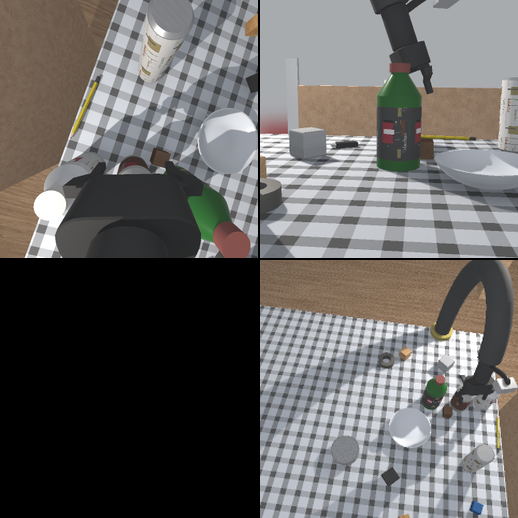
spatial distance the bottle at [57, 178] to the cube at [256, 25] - 46 cm
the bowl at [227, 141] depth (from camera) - 25 cm
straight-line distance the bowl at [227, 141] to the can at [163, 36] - 26 cm
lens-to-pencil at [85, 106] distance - 25 cm
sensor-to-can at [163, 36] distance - 13 cm
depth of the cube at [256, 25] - 23 cm
